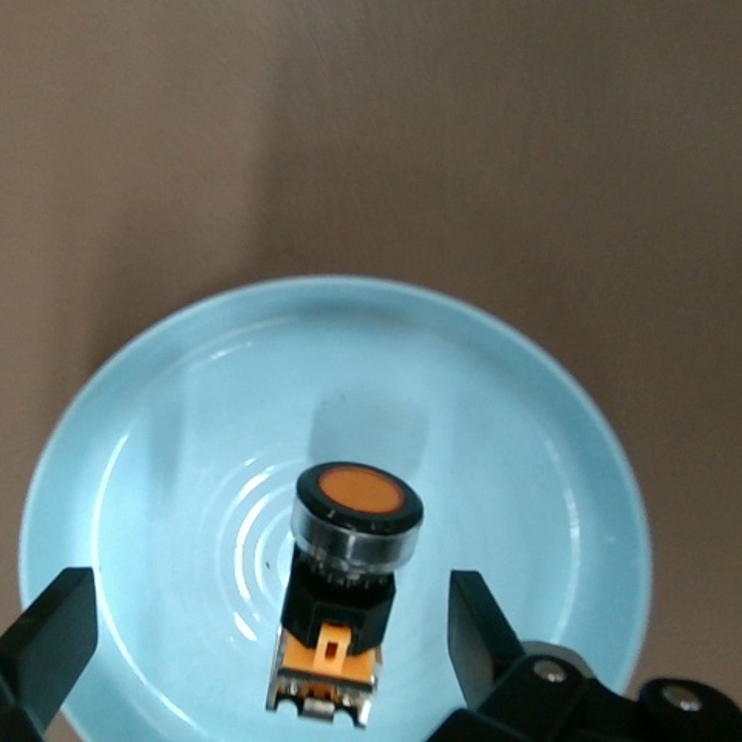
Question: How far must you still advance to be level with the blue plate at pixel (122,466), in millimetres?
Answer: roughly 23 mm

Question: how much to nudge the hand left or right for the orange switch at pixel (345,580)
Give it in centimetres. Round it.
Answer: right by 2 cm

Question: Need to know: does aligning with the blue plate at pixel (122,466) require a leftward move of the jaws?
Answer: yes

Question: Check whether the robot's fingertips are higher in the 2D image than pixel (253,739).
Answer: yes

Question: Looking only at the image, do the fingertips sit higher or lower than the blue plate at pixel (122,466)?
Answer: lower

